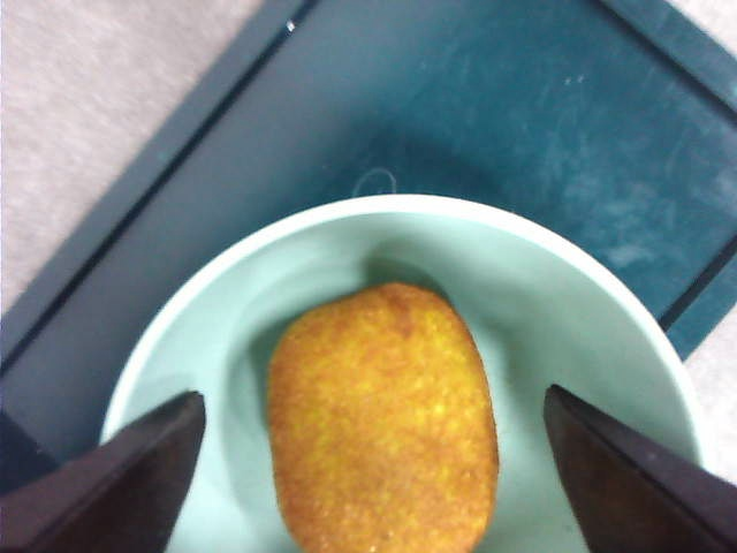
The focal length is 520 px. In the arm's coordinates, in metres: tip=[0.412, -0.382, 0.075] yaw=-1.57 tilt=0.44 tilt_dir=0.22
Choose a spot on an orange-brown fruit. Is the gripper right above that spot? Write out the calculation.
Orange-brown fruit: at (385, 419)
Going straight down, the gripper lands at: (381, 402)
Gap right in the picture ~ 0.001 m
Gap up in the picture ~ -0.002 m
Picture right, in the arm's axes = (cos(yaw), sin(yaw)) = (cos(-1.57), sin(-1.57)) = (0.001, -1.000)
Picture up, in the arm's axes = (-sin(yaw), cos(yaw)) = (1.000, 0.001)
Move = gap right * picture right + gap up * picture up = 0.001 * (0.001, -1.000) + (-0.002) * (1.000, 0.001) = (-0.002, -0.001) m
Goal = tip + move = (0.412, -0.382) + (-0.002, -0.001) = (0.410, -0.383) m
Length of the move = sqrt((-0.002)**2 + (-0.001)**2) = 0.002 m
Lined up (within 0.02 m)? 0.002 < 0.02, so yes
